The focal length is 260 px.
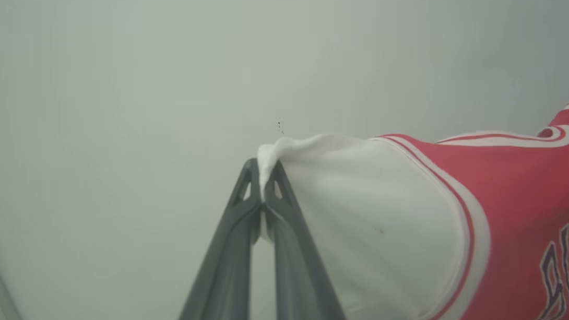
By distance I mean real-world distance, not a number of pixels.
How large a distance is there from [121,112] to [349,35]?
0.55 metres

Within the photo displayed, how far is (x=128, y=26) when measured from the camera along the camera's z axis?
17.07 inches

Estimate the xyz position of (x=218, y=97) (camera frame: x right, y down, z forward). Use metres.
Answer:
(-0.131, -0.123, 0.495)

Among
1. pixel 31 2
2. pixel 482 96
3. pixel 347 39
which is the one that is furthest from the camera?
pixel 482 96

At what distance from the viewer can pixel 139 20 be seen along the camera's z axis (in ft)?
1.43

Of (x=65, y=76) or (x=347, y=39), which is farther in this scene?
(x=347, y=39)

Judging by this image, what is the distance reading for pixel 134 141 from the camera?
0.46 metres

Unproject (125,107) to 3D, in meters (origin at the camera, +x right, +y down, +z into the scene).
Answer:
(-0.292, -0.096, 0.451)

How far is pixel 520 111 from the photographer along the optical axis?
779mm

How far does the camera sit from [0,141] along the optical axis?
0.42 m

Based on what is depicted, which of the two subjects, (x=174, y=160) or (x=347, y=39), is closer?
(x=174, y=160)

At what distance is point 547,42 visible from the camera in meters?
0.77

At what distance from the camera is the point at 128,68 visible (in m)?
0.44

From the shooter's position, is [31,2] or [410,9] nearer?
[31,2]

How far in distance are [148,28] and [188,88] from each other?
0.416 ft

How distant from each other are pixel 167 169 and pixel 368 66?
0.56m

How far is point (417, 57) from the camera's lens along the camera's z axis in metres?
0.72

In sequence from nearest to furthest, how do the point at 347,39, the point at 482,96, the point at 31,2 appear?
the point at 31,2 → the point at 347,39 → the point at 482,96

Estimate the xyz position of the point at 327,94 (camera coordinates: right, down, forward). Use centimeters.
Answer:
(10.7, -16.4, 64.0)

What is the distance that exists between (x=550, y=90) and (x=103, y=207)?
1.28 metres

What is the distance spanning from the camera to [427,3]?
28.30 inches

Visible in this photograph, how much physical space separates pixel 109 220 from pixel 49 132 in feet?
0.63

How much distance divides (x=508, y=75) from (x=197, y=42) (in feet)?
2.97
